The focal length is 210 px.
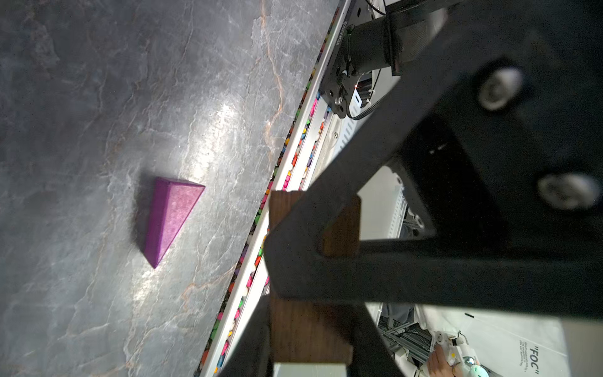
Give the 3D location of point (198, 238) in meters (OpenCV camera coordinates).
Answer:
(-0.099, 0.046, 0.199)

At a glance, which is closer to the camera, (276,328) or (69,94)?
(276,328)

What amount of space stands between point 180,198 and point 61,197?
6.5 cm

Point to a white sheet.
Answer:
(496, 345)

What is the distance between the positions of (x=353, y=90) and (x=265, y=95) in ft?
0.590

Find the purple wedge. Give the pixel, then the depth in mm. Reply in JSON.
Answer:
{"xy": [170, 218], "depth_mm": 152}

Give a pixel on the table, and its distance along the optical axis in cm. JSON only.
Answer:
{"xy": [81, 97], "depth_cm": 13.2}

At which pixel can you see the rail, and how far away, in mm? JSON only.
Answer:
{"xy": [306, 157], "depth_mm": 300}

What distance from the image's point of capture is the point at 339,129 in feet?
1.137

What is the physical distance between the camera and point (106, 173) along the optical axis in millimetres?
145

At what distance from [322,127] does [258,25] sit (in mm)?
145

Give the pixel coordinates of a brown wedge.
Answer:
[309,330]

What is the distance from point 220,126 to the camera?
0.200 metres

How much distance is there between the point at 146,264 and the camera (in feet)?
0.558

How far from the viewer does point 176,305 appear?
7.55 inches

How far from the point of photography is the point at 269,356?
0.075m

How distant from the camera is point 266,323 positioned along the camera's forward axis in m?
0.078

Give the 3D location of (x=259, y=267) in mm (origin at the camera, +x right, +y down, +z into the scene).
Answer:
(-55, 93, 259)

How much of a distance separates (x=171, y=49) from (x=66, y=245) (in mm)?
146

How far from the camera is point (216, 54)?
0.189m

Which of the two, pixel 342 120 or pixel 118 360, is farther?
pixel 342 120

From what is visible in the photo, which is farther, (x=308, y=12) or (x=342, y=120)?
(x=342, y=120)
